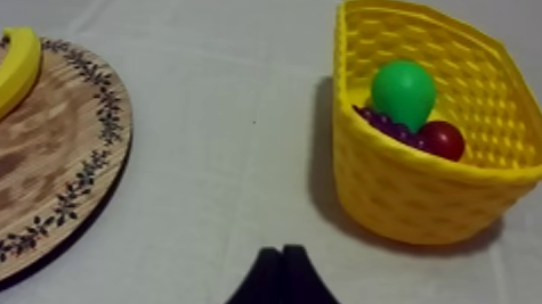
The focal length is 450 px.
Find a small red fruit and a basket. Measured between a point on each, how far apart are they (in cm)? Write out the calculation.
Small red fruit: at (441, 140), depth ≈ 36.9 cm
Basket: at (415, 189), depth ≈ 27.2 cm
Difference in the image plane ≈ 6.0 cm
Depth difference = 36.9 − 27.2 = 9.7 cm
Straight-line distance = √(difference in the image plane² + depth difference²) = √(6.0² + 9.7²) = 11.4 cm
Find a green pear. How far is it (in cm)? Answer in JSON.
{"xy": [403, 92], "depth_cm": 39.1}
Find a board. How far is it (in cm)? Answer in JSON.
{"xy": [7, 195], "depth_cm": 28.2}
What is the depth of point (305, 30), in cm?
52.8
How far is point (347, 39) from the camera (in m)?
0.40
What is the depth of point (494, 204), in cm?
27.9
